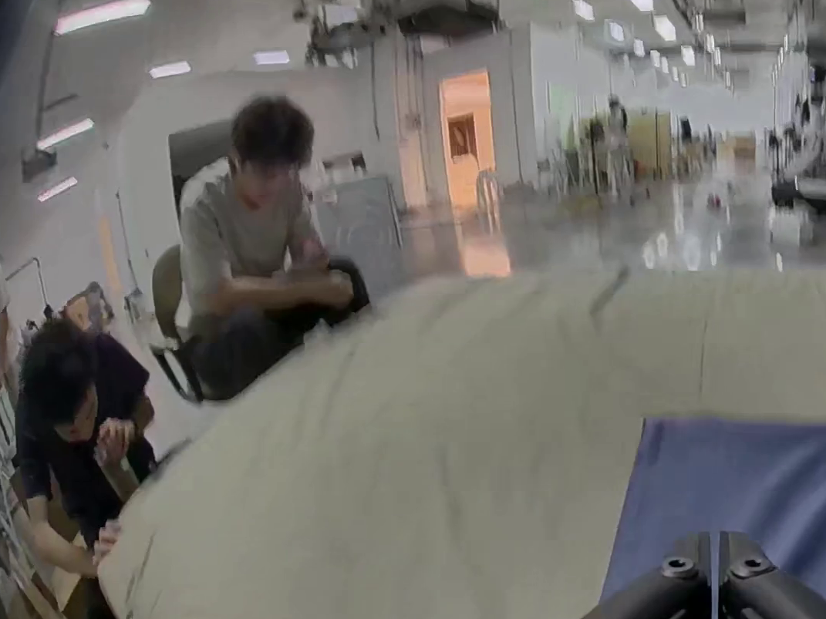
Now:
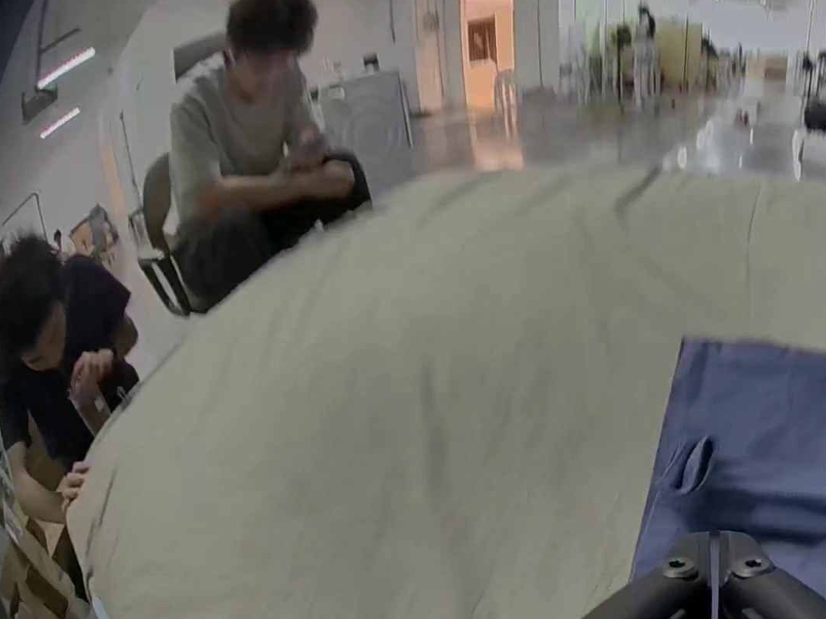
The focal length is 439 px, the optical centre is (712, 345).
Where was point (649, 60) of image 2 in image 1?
[622, 152]
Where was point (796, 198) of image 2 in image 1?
[750, 289]
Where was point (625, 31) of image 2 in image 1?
[597, 126]
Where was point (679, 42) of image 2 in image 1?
[649, 131]
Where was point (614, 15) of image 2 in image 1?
[586, 110]
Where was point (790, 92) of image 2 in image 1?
[760, 170]
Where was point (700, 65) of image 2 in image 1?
[672, 152]
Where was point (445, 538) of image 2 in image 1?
[464, 575]
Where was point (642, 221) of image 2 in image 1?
[613, 321]
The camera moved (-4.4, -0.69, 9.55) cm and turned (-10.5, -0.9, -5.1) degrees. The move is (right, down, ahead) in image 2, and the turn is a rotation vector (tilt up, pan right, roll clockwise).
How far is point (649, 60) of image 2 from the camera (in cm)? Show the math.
Match in image 1: (622, 152)
Lens distortion: too large to triangulate
Depth ≈ 513.3 cm
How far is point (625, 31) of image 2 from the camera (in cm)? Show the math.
Match in image 1: (597, 126)
Lens distortion: too large to triangulate
Depth ≈ 473.4 cm
